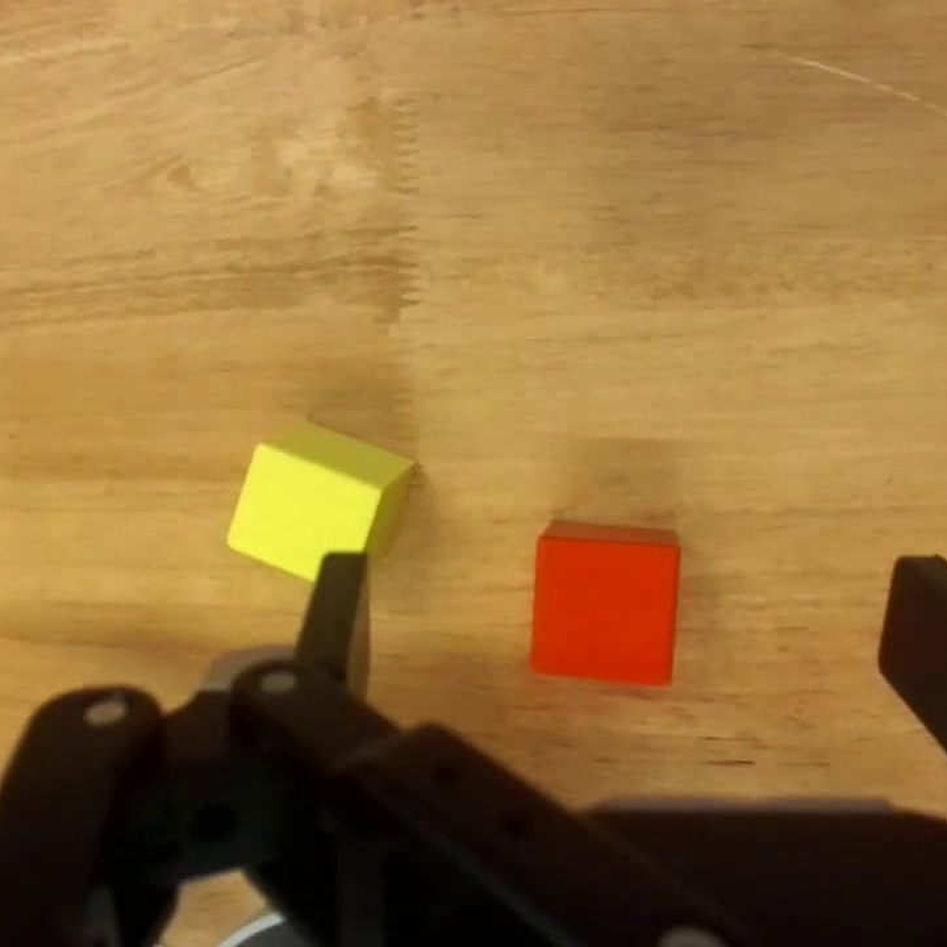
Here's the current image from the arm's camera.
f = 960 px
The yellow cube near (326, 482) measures 39 mm across.
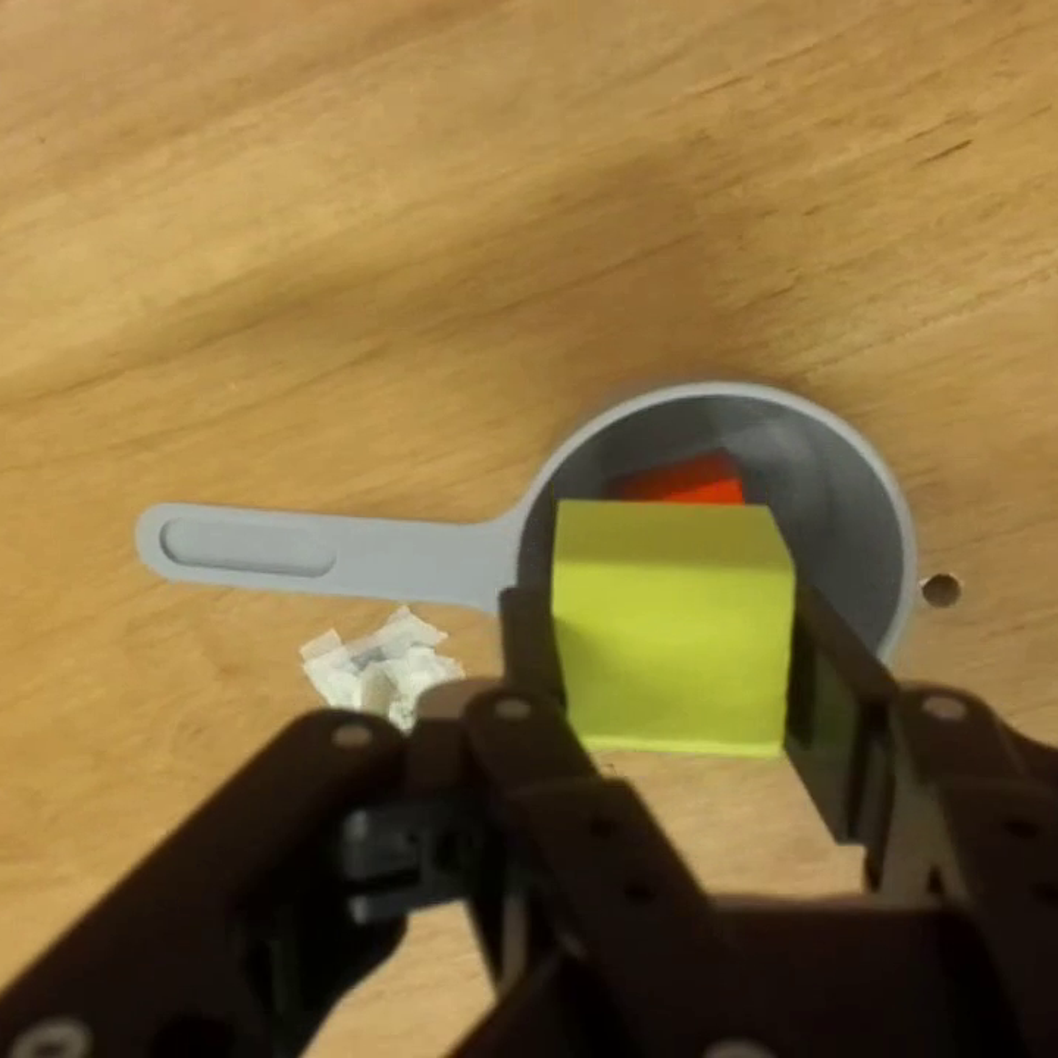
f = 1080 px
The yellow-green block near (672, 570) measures 33 mm across.
